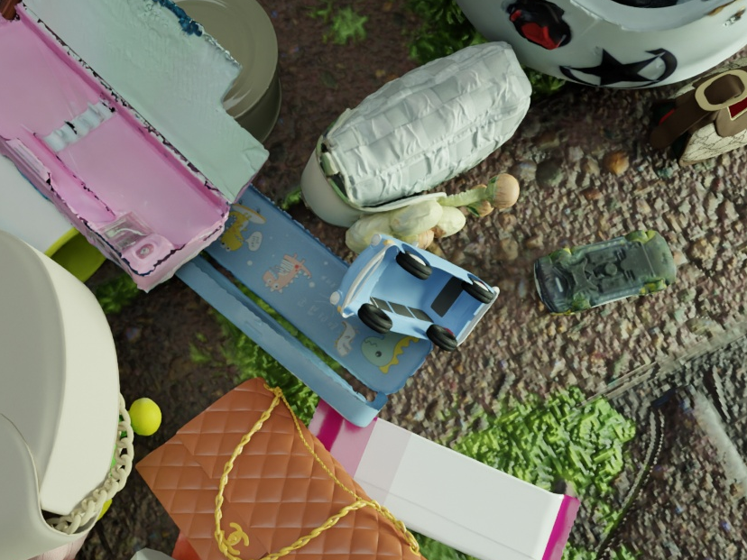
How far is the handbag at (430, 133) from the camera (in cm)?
59.8
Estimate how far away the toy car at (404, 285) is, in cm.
55.9
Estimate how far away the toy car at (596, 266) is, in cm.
61.6
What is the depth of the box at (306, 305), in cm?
60.4
